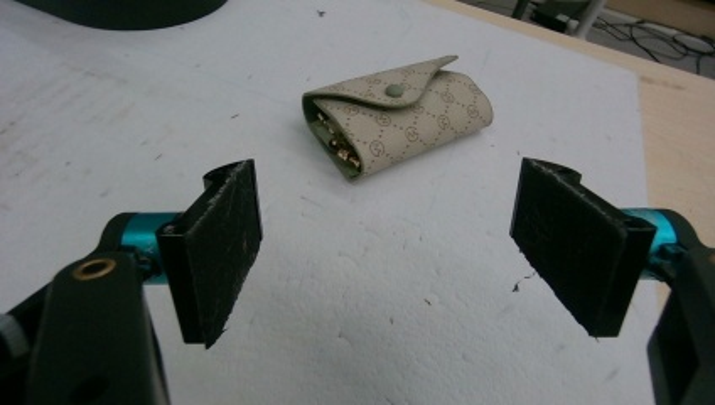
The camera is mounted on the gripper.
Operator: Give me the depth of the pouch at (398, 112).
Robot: 20.4 centimetres
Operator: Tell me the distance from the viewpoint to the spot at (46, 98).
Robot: 22.0 centimetres
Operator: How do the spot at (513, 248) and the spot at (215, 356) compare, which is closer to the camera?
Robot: The spot at (215, 356)
